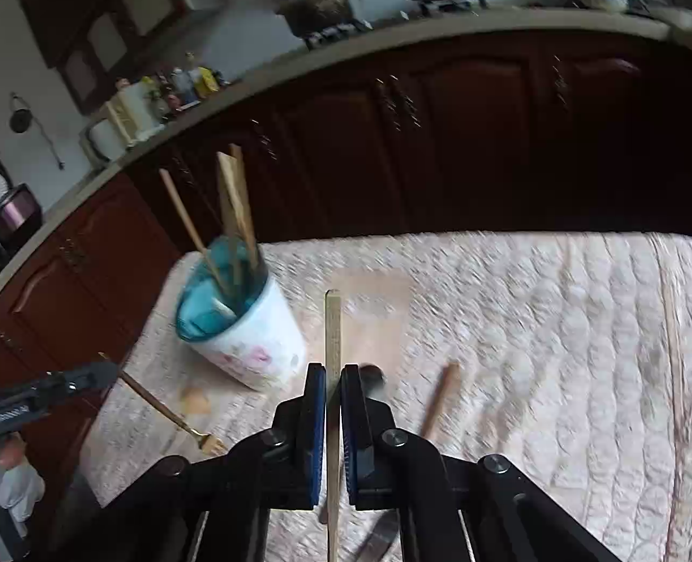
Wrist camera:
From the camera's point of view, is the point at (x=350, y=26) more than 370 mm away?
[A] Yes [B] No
[A] Yes

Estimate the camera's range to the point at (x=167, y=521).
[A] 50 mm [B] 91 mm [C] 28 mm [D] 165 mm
[A] 50 mm

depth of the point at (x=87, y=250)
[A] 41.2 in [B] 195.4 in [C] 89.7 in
[A] 41.2 in

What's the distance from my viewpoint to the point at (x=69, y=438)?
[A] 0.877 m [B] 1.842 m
[A] 0.877 m

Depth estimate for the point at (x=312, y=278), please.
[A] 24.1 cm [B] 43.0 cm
[B] 43.0 cm

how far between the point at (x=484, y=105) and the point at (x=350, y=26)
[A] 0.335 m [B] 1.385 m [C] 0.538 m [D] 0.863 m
[C] 0.538 m

